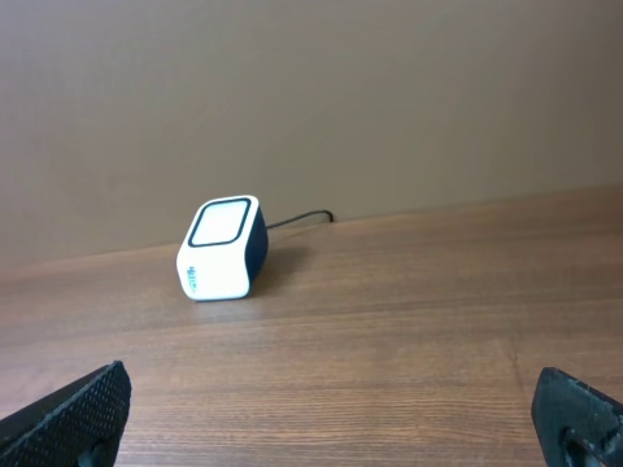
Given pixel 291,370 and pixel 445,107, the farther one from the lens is pixel 445,107.
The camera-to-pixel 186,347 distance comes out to 45 centimetres.
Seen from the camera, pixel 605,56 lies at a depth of 49 centimetres.
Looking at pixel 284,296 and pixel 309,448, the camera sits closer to pixel 309,448.
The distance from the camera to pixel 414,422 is 30 centimetres.
